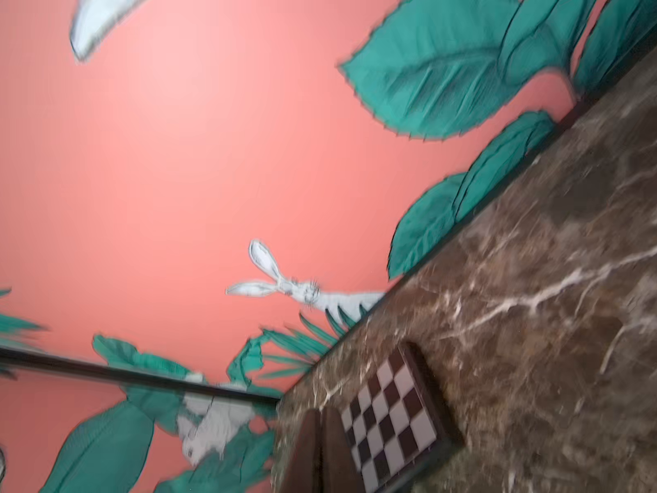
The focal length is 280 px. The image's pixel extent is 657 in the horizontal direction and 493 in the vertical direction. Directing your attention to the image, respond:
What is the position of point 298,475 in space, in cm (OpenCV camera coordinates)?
(-0.7, 4.8, 6.0)

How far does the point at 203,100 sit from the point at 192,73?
29mm

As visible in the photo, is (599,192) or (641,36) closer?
(599,192)

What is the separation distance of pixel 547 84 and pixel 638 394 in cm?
32.2

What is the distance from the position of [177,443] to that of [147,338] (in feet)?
1.004

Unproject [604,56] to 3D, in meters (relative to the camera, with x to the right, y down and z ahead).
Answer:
(0.319, -0.205, 0.335)

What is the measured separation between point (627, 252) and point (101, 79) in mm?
592

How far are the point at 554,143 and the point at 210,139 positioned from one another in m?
0.445

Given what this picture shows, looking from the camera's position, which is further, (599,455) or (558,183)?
(558,183)

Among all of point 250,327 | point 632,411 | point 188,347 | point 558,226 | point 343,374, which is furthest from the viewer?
point 188,347

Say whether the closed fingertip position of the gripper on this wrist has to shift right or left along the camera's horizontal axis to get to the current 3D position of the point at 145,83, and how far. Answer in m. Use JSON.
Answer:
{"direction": "left", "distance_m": 0.227}

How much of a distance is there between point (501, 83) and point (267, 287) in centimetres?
49.8

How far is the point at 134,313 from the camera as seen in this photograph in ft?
2.083

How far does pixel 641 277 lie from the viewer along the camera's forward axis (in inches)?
9.60

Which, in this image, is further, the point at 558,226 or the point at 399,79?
the point at 399,79

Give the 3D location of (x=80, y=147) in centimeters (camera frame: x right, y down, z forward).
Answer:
(-36.1, -13.3, 39.1)

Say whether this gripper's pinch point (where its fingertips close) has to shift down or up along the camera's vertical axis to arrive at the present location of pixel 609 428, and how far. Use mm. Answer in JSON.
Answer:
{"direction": "down", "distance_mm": 87}

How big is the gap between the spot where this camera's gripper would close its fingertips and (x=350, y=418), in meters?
0.465

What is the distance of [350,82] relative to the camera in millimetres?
348

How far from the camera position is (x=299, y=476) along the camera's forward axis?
0.196 ft

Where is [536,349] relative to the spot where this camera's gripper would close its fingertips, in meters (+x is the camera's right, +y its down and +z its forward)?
(0.221, 0.048, 0.202)

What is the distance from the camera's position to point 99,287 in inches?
22.71

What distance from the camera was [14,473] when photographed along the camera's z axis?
581mm

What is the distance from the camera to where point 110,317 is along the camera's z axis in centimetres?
64.4

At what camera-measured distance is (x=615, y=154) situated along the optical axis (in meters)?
0.289

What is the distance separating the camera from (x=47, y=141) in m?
0.385

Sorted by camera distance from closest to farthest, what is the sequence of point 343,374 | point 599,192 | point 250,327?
point 599,192
point 343,374
point 250,327
